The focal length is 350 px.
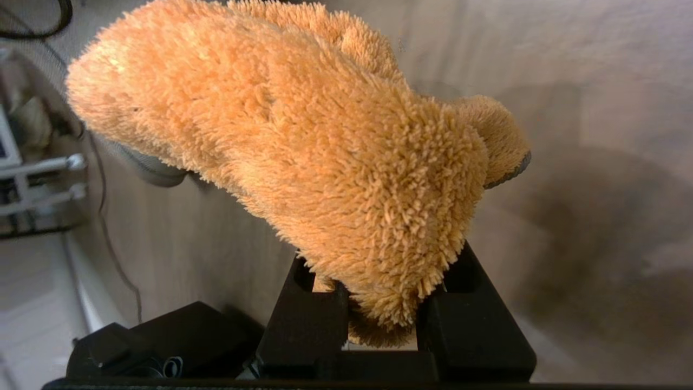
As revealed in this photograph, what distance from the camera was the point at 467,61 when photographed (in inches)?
9.46

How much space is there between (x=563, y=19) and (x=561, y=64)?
24mm

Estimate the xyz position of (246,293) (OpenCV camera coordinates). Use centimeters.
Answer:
(-15.5, 14.7, 52.9)

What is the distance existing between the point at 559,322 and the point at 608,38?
187mm

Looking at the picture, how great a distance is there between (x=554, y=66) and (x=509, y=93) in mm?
30

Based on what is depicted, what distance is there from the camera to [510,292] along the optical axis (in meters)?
0.263

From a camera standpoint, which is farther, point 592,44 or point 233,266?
point 233,266

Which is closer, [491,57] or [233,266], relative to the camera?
[491,57]

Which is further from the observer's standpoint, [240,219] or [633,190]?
[240,219]

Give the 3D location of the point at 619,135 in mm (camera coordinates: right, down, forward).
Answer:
(152, -34, 194)

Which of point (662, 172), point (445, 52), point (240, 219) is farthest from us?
point (240, 219)

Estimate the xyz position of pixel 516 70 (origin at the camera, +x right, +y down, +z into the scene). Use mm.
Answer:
(107, -80, 221)

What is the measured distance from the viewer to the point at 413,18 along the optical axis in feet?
0.839

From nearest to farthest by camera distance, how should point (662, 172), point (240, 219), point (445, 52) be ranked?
point (662, 172)
point (445, 52)
point (240, 219)

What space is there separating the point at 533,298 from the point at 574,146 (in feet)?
0.374

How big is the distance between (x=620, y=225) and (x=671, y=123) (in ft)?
0.201

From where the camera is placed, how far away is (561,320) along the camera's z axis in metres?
0.247

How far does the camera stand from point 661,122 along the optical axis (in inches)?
7.09

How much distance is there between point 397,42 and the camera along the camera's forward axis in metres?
0.272

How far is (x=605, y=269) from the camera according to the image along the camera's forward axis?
218mm

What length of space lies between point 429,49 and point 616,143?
0.135 m

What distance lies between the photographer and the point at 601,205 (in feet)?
0.683

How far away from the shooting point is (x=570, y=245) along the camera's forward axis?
22.7 cm
